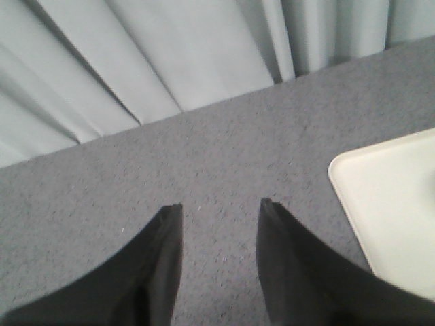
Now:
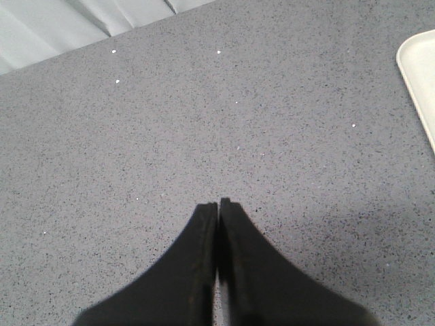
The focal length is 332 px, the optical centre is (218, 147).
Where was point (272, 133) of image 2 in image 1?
[231, 239]
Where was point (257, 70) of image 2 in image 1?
[216, 179]
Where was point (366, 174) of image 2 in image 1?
hidden
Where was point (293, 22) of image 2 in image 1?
[244, 136]
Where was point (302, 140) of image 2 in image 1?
hidden
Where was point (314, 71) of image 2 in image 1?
[263, 181]
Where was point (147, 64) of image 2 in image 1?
[115, 171]
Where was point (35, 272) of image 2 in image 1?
out of view
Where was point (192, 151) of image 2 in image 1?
hidden
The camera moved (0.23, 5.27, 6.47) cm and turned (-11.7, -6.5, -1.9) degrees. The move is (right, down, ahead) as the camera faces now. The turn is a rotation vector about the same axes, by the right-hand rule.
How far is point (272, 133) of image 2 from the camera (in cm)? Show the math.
Match in image 1: (231, 239)
Lens distortion: small
With the camera's turn undone = (231, 239) rotated by (11.7, 6.5, 1.9) degrees = (266, 170)
Shift in y = 170 - 133 = 37 px
Pixels from centre = 170 - 147 = 23 px
Depth = (focal length · move down - pixels from centre · move ahead) / shift = (332 · 5.27 - 23 · 6.47) / 37 = (1749.64 - 148.81) / 37 = 1600.83 / 37 = 43.3 cm
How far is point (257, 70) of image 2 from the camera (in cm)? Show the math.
Match in image 1: (216, 179)
Lens distortion: small
With the camera's turn undone = (216, 179) rotated by (11.7, 6.5, 1.9) degrees = (254, 111)
Shift in y = 111 - 70 = 41 px
Pixels from centre = 111 - 147 = -36 px
Depth = (focal length · move down - pixels from centre · move ahead) / shift = (332 · 5.27 - (-36) · 6.47) / 41 = (1749.64 - (-232.92)) / 41 = 1982.56 / 41 = 48.4 cm
